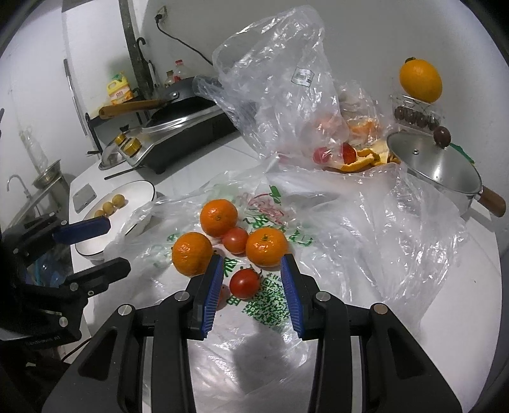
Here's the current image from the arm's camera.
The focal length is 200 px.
The width across the cherry tomato works out to 26mm.
The camera depth at the cherry tomato is 157mm.
